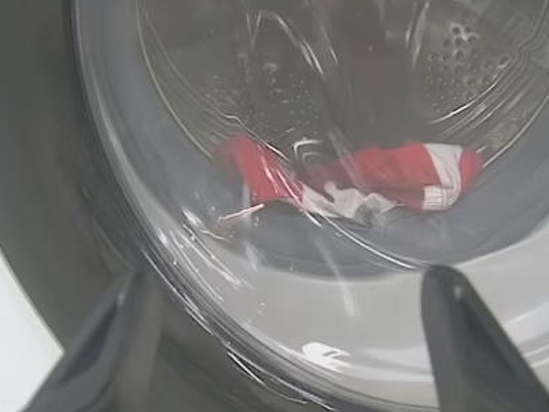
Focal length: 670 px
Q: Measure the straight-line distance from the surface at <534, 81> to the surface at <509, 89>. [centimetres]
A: 1.6
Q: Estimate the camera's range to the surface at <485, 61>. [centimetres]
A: 43.1
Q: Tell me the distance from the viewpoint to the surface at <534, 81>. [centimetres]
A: 42.4
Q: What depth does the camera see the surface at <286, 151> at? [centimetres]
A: 48.4
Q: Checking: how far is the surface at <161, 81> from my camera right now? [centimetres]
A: 44.4
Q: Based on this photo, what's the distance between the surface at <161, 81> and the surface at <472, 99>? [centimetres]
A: 20.7
